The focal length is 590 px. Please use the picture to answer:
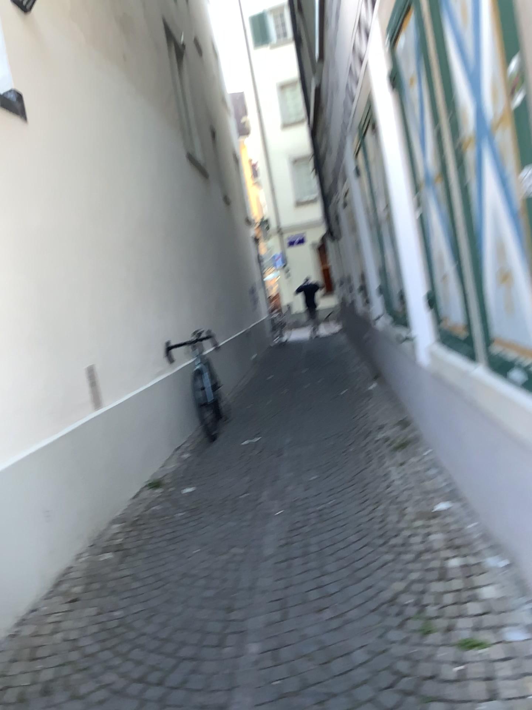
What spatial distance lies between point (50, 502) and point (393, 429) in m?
2.74

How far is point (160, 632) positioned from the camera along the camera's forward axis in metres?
2.33

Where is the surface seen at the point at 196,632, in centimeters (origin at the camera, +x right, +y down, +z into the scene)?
(-27, 112, 231)

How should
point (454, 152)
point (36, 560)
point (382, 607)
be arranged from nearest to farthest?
point (454, 152)
point (382, 607)
point (36, 560)

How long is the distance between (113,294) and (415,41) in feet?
9.69

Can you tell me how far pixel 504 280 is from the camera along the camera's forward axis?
1771 mm

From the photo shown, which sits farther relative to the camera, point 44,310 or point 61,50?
point 61,50

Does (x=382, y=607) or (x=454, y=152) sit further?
(x=382, y=607)

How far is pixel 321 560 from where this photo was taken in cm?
271

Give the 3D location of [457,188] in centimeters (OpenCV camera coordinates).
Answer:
(67, -56, 206)

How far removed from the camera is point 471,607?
2061mm

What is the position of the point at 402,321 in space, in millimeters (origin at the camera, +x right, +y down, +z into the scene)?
(955, -178, 4102)

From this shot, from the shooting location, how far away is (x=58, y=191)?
379cm

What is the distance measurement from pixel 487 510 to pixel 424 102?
171cm

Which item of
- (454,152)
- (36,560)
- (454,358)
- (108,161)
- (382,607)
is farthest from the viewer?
(108,161)

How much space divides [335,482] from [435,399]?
89 centimetres

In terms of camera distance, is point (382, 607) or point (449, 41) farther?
point (382, 607)

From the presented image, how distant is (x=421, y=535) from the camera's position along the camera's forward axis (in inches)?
107

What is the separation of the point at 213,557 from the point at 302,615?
0.79 metres

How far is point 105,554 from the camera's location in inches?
123

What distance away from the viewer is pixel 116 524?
3.55 metres

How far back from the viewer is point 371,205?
178 inches

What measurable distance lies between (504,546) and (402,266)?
5.93ft
